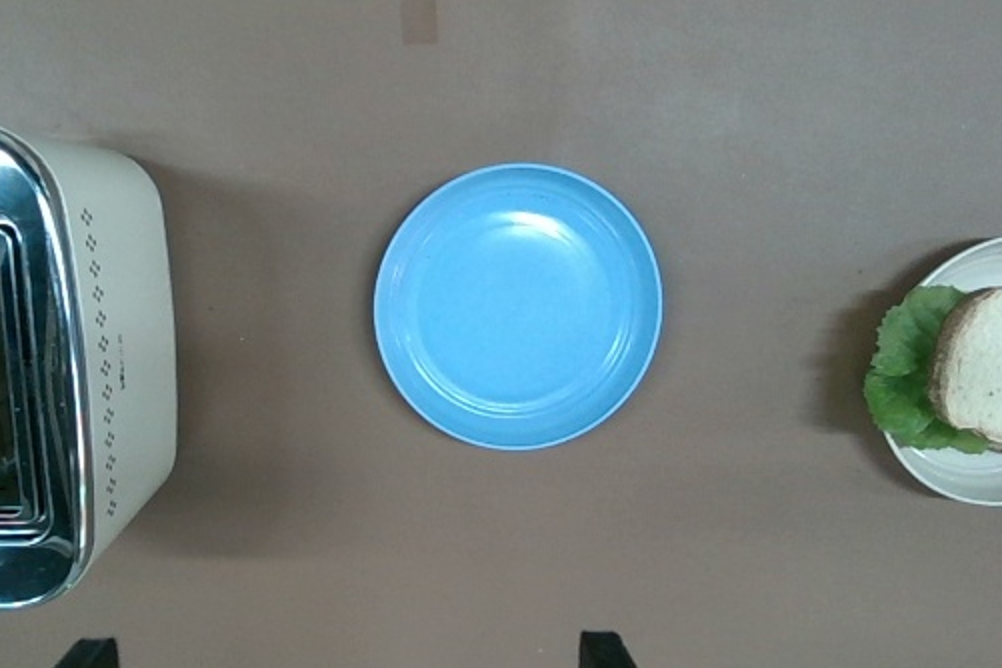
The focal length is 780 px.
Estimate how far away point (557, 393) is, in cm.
55.8
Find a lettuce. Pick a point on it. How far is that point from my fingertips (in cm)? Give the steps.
Where the fingertips would meet: pixel (355, 651), depth ≈ 16.4 cm
Lettuce: pixel (903, 371), depth ≈ 52.5 cm
Ahead = object depth − fingertip depth = 52.5 − 16.4 = 36.1 cm
Right of the fingertips ≈ 35.1 cm
Down from the fingertips ≈ -5.4 cm
Total distance = √(ahead² + right² + down²) = √(36.1² + 35.1² + (-5.4)²) = 50.6 cm
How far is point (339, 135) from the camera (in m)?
0.532
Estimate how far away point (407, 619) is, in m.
0.600
